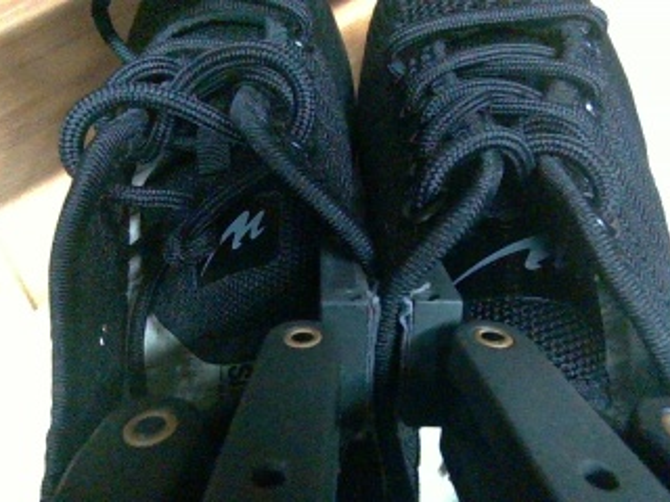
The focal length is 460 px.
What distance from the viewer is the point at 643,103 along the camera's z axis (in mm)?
243

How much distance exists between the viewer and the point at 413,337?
0.267 feet

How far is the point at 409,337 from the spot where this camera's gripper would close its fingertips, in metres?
0.034

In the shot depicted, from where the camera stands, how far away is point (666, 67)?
0.251 m

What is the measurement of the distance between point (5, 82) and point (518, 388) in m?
0.283

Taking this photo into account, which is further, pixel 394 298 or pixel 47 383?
pixel 47 383

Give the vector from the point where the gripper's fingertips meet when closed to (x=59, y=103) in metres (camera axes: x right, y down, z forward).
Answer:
(-0.150, -0.084, 0.117)

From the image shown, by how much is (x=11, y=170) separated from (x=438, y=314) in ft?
0.757

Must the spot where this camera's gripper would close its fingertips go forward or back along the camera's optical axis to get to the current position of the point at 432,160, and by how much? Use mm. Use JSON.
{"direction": "back", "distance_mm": 23}

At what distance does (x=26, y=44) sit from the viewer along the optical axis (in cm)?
24.1

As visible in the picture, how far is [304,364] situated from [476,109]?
2.51 inches

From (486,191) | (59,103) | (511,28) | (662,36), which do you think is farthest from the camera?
(662,36)

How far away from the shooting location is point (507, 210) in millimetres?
96

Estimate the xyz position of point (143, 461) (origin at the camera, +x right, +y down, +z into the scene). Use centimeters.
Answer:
(-2.2, 2.5, 5.3)

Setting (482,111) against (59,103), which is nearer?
(482,111)

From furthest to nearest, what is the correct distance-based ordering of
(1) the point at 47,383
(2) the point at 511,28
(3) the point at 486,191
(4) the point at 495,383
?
1. (1) the point at 47,383
2. (2) the point at 511,28
3. (3) the point at 486,191
4. (4) the point at 495,383

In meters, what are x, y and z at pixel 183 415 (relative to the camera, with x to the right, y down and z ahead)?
(-0.020, 0.022, 0.060)

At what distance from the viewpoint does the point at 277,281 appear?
97 mm

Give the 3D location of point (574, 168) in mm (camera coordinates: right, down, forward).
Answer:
(47, -16, 90)

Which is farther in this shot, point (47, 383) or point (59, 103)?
point (59, 103)

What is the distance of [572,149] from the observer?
0.089 meters

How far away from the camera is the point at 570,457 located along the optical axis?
1.98 inches

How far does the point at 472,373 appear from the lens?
0.221ft

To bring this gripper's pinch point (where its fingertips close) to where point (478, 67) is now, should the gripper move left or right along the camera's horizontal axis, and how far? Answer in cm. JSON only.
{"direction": "right", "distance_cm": 2.5}

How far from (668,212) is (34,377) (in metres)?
0.308

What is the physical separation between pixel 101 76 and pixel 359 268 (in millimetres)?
217

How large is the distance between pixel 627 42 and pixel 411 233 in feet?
0.822
